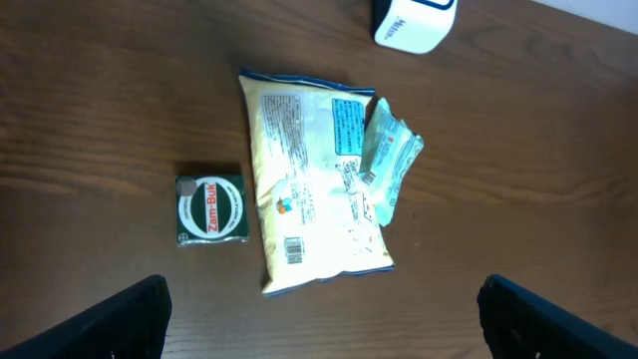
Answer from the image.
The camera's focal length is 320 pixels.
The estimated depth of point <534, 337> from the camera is 7 cm.
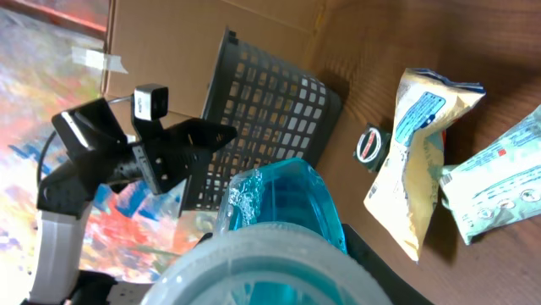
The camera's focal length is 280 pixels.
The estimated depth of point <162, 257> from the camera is 122 cm.
